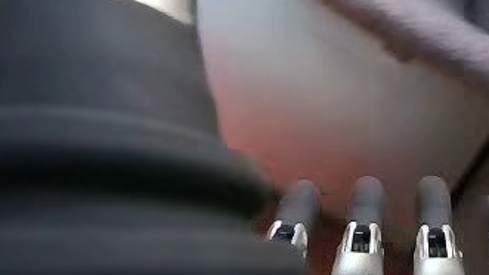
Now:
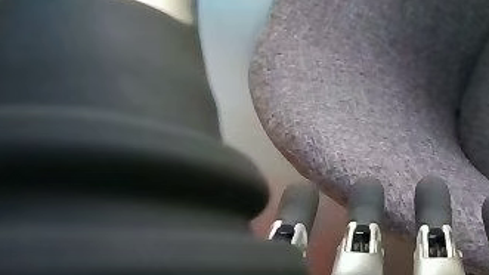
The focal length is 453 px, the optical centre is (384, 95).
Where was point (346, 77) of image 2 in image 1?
out of view
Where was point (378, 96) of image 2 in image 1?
out of view
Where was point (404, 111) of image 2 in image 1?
out of view
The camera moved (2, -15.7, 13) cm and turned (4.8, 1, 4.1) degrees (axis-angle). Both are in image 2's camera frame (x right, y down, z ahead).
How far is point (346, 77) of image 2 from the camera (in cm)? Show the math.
In image 1: out of view, so can't triangulate
Depth ≈ 73.7 cm
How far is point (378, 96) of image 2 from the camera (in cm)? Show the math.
In image 1: out of view, so can't triangulate
Depth ≈ 72.3 cm
